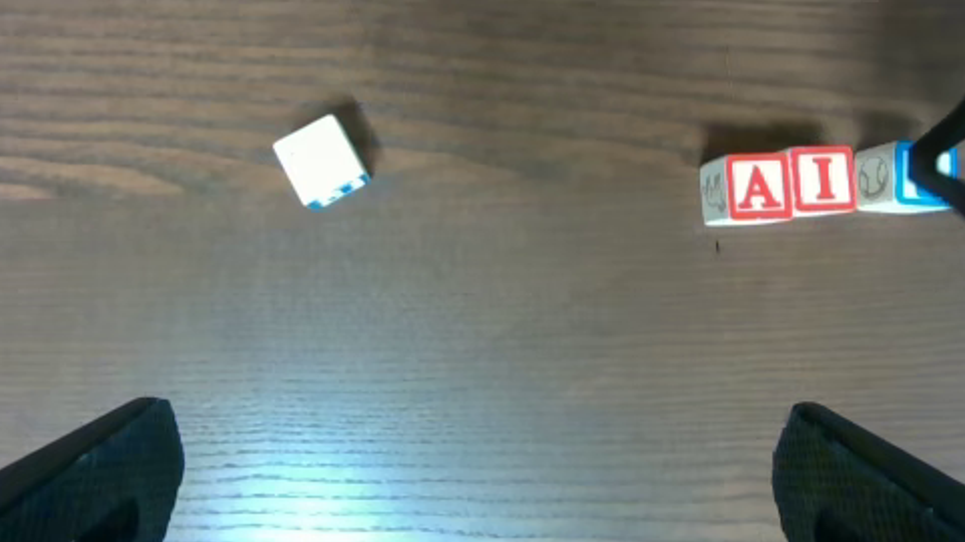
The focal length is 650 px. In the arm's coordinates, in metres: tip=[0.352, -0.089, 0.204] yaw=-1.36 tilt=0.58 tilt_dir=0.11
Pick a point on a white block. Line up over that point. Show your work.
White block: pixel (893, 195)
Spot straight below the gripper: (438, 333)
Offset right in the image ≈ 0.200 m
Offset up in the image ≈ 0.064 m
Image right, in the arm's axes = (cos(yaw), sin(yaw)) = (cos(-1.36), sin(-1.36)) = (0.209, -0.978)
Image up, in the arm's axes = (-sin(yaw), cos(yaw)) = (0.978, 0.209)
Move = offset right × image right + offset up × image up = 0.200 × (0.209, -0.978) + 0.064 × (0.978, 0.209) = (0.104, -0.182) m
Goal = tip + move = (0.352, -0.089) + (0.104, -0.182) = (0.456, -0.271) m
Length of the move = √(0.104² + (-0.182)²) = 0.210 m
Already lined up (within 0.02 m)? 0.210 ≥ 0.02, so no
